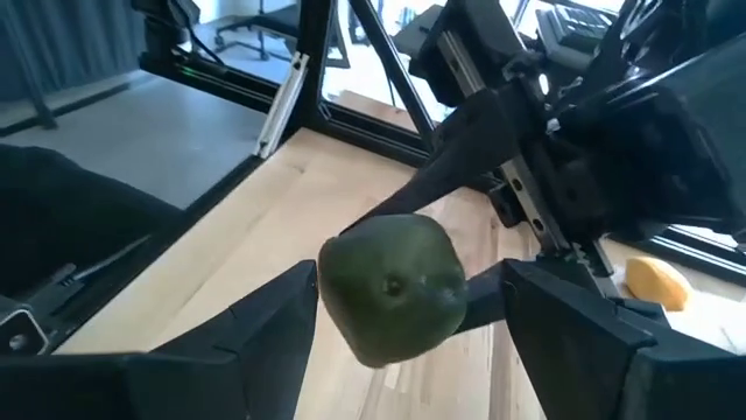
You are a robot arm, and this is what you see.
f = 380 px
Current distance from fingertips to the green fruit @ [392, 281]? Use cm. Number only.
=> 0.8
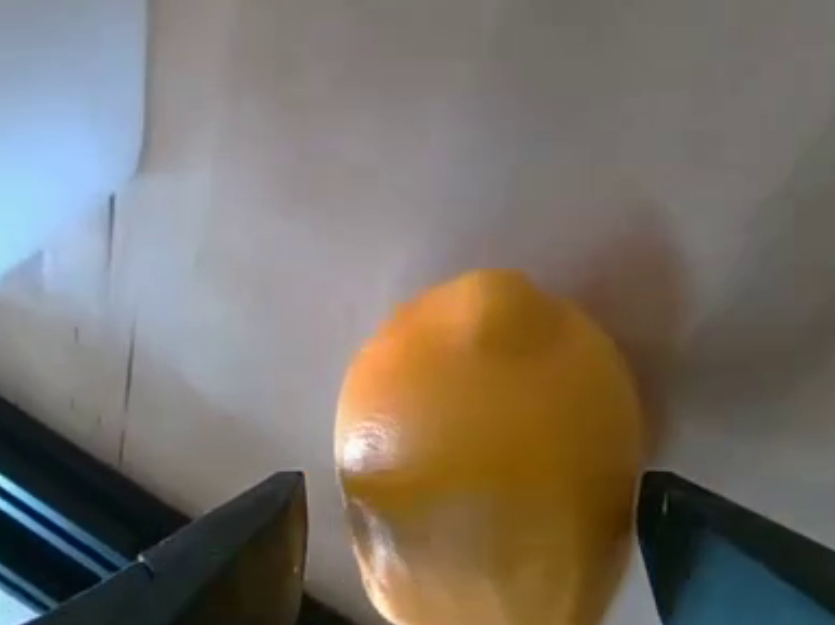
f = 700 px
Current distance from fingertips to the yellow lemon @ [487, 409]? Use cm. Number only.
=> 2.2
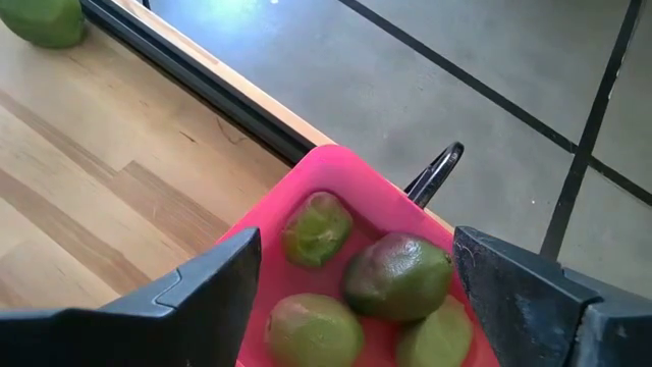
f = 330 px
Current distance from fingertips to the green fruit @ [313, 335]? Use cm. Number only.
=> 9.6
